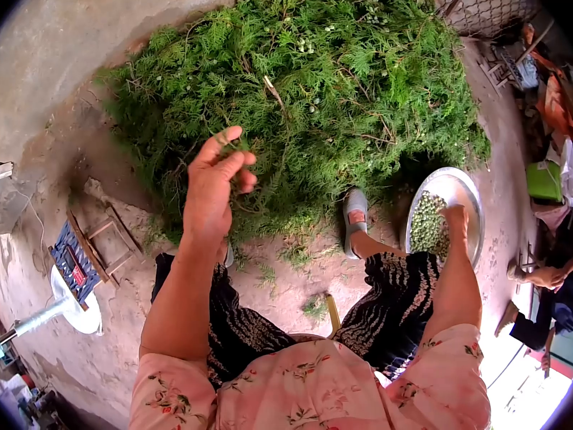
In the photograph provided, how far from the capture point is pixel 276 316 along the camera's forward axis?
732mm

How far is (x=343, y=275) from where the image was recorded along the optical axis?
29.08 inches

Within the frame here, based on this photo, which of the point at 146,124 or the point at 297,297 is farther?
the point at 297,297

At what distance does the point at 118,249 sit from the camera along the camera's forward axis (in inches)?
27.11

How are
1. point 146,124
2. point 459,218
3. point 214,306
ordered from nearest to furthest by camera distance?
point 214,306 → point 459,218 → point 146,124

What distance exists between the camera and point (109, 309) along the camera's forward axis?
26.57 inches

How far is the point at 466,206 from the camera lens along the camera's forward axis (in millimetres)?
681

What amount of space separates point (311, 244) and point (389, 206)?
1.051 ft

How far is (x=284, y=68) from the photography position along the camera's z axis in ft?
1.431

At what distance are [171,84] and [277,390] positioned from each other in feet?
2.187

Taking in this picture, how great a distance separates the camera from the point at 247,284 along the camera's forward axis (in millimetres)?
719

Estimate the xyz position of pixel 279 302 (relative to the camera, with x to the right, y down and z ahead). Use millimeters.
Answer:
(-23, 307, 733)

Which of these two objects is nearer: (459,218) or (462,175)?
(459,218)

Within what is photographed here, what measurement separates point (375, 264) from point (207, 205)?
46.1 cm

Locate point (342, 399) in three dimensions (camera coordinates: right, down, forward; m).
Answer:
(0.069, 0.221, 0.189)

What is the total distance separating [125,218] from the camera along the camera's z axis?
0.679 metres

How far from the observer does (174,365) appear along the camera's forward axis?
0.655ft

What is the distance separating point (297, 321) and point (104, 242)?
84.7 cm

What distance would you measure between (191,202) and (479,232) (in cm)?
101.3

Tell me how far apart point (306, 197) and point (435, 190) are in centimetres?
56.9

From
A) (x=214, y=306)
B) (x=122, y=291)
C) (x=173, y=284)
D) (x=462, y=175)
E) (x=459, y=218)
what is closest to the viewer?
(x=173, y=284)

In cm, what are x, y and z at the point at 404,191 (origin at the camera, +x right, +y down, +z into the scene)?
(43.4, -8.4, 72.7)
